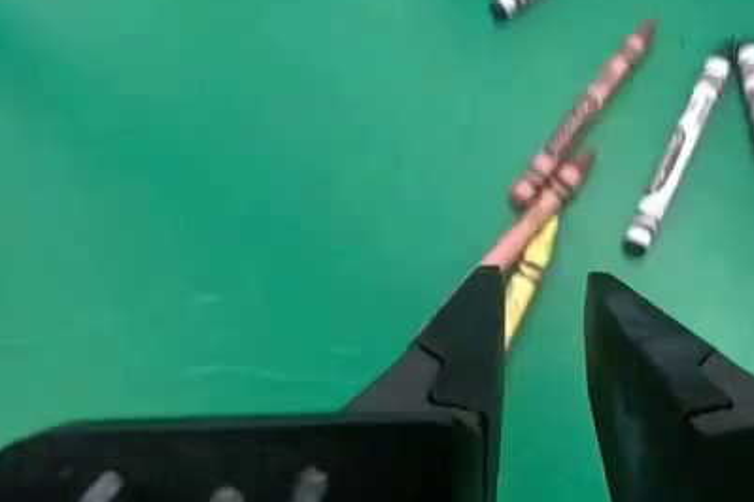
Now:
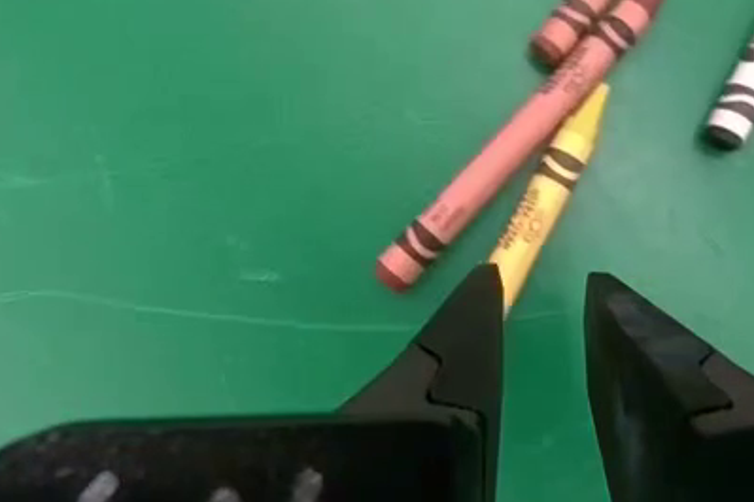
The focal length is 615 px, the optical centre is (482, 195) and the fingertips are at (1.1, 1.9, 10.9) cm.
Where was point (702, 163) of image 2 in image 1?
[622, 264]
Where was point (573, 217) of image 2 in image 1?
[538, 307]
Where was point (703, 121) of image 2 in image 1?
[621, 236]
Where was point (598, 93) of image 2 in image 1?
[551, 222]
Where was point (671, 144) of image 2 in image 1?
[601, 254]
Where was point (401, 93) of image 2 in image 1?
[428, 231]
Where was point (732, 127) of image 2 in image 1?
[639, 236]
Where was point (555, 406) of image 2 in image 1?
[535, 433]
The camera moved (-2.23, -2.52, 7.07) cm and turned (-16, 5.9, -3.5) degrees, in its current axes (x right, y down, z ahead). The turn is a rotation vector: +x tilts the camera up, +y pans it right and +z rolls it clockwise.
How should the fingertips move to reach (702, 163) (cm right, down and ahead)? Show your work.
Same point in image 1: (622, 264)
Lens distortion: small
With the camera's turn undone = (622, 264) rotated by (16, -5.9, 3.5) degrees = (558, 98)
Shift in x = 558 − 702 = -144 px
Pixels from centre = 558 − 482 = 76 px
Depth = (focal length × move right − pixels from centre × move ahead) / shift = (615 × (-2.23) − 76 × 7.07) / (-144) = (-1371.45 − 537.32) / (-144) = -1908.77 / (-144) = 13.3 cm
Right of the camera = (x − centre x) × depth / focal length = (702 − 482) × 13.3 / 615 = 4.8 cm
Down from the camera = (y − centre y) × depth / focal length = (163 − 195) × 13.3 / 615 = -0.7 cm
From the fingertips = (right, down, depth) − fingertips = (4.8, -0.7, 13.3) − (1.1, 1.9, 10.9) = (3.7, -2.6, 2.4) cm
If I closed now, would that point be between the fingertips? no
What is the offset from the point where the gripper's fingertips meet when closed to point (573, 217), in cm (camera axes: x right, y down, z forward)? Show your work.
Same point in image 1: (538, 307)
Lens distortion: small
With the camera's turn undone = (538, 307) rotated by (16, -5.9, 3.5) degrees = (472, 135)
Shift in x = 472 − 573 = -101 px
Pixels from centre = 472 − 482 = -10 px
Depth = (focal length × move right − pixels from centre × move ahead) / shift = (615 × (-2.23) − (-10) × 7.07) / (-101) = (-1371.45 − (-70.7)) / (-101) = -1300.75 / (-101) = 12.9 cm
Right of the camera = (x − centre x) × depth / focal length = (573 − 482) × 12.9 / 615 = 1.9 cm
Down from the camera = (y − centre y) × depth / focal length = (217 − 195) × 12.9 / 615 = 0.5 cm
From the fingertips = (right, down, depth) − fingertips = (1.9, 0.5, 12.9) − (1.1, 1.9, 10.9) = (0.8, -1.4, 2.0) cm
If I closed now, would that point be between the fingertips? no
